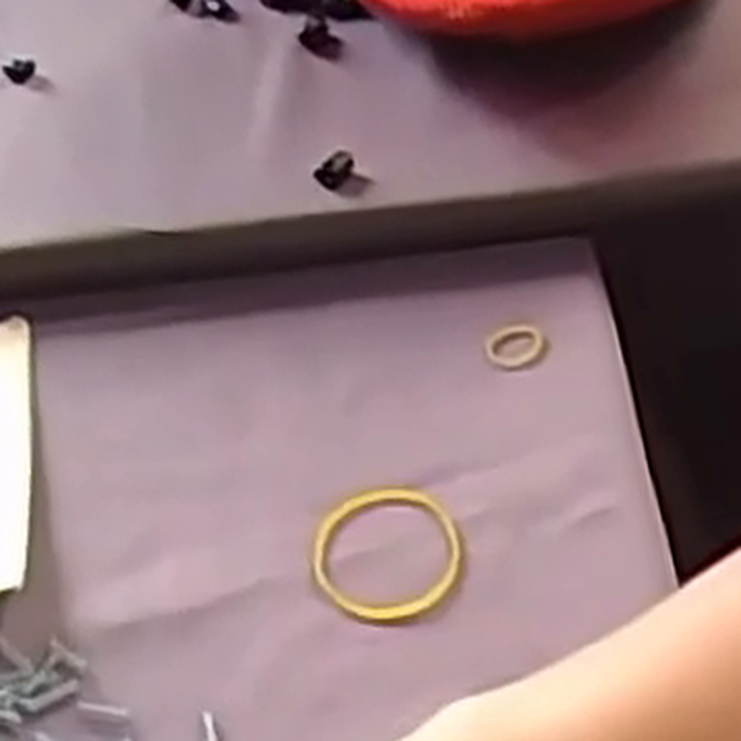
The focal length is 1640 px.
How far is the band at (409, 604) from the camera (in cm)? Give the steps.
Opposite edges: (310, 556), (465, 556)
Actual span ~ 4.6 cm
Span in pixels = 465 - 310 = 155 px
Depth = focal length * actual span / span in pixels = 1640 * 4.6 / 155 = 48.7 cm
